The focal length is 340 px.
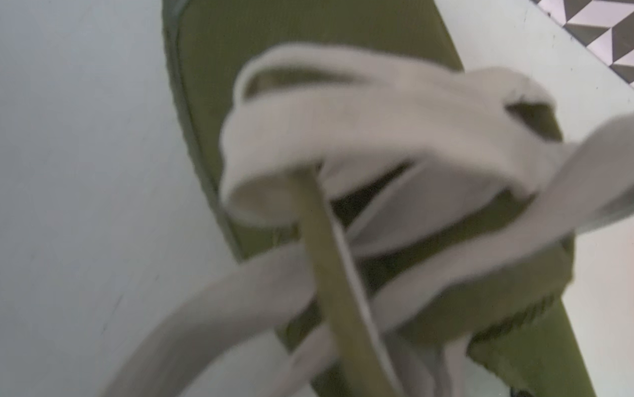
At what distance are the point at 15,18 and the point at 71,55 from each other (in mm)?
17

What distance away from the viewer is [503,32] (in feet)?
0.663

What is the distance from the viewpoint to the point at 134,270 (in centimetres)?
11.7

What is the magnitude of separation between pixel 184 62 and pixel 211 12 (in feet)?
0.048

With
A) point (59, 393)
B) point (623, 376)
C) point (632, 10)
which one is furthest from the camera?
point (632, 10)

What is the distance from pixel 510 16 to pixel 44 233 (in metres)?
0.259

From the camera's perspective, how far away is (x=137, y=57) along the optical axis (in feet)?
0.421

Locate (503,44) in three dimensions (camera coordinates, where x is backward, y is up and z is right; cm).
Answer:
(-20.0, 9.2, 11.9)

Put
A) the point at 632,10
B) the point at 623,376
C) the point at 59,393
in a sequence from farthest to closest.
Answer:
the point at 632,10 > the point at 623,376 > the point at 59,393

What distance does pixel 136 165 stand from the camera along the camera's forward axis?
122 millimetres

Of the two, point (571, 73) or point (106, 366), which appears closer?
point (106, 366)

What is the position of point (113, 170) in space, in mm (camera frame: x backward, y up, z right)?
(-120, 8, -64)

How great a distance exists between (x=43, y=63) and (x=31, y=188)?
37mm

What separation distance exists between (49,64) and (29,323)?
73 mm

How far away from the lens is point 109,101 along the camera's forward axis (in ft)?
0.405

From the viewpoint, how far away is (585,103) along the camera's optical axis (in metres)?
0.215

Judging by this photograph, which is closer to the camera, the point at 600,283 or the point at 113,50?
the point at 113,50

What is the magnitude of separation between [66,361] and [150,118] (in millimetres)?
73

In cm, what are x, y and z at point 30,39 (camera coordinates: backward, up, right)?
(-12.1, 4.6, -8.7)

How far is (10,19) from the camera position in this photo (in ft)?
0.395

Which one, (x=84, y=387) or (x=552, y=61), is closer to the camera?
(x=84, y=387)

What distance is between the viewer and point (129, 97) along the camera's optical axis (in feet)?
0.411

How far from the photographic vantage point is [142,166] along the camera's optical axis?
0.123 metres
